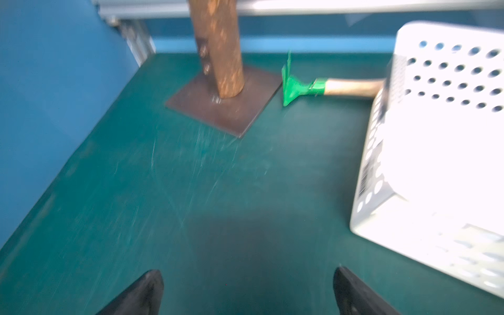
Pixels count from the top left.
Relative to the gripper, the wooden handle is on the right.
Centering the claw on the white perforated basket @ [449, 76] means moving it nine inches to the right and three inches up.
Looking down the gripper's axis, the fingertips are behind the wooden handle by seven inches.
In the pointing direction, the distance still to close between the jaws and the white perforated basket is six inches.
